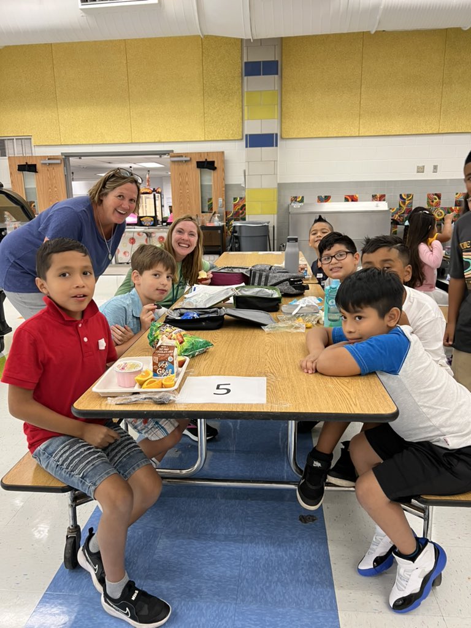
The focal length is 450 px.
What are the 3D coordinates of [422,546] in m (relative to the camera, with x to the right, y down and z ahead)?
(0.62, 0.77, 1.50)

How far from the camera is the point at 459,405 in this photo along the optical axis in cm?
149

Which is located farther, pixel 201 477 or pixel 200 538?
pixel 201 477

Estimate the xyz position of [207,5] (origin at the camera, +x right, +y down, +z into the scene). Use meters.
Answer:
(-0.31, -3.42, 5.03)

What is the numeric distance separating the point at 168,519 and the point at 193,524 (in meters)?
0.12

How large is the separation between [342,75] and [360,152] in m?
1.16

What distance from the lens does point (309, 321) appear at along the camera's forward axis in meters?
2.11

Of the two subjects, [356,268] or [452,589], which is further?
[356,268]

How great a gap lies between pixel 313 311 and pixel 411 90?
6.08 metres

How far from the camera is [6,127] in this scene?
7703mm

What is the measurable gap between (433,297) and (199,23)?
4.06 metres

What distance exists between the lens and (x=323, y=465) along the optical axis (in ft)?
5.65

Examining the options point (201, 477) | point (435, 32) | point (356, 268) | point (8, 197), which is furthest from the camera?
point (435, 32)

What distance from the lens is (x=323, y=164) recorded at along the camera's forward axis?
7.20 metres

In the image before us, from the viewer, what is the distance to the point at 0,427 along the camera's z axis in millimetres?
2900

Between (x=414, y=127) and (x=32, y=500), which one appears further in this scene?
(x=414, y=127)

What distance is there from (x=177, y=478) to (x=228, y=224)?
19.5 feet

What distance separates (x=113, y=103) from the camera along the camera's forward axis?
24.2 feet

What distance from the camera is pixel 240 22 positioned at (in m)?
5.18

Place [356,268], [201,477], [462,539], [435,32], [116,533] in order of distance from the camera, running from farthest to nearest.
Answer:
1. [435,32]
2. [356,268]
3. [201,477]
4. [462,539]
5. [116,533]

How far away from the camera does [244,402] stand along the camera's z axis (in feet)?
4.17

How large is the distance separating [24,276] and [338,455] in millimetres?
1893

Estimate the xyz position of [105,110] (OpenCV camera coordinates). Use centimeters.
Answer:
(-213, -334, 741)
